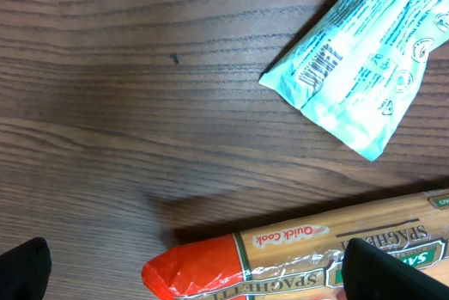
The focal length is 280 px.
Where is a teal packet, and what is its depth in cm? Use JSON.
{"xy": [348, 76], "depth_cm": 16.0}
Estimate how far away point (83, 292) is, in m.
0.24
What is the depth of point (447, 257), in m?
0.18
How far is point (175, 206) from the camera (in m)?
0.21
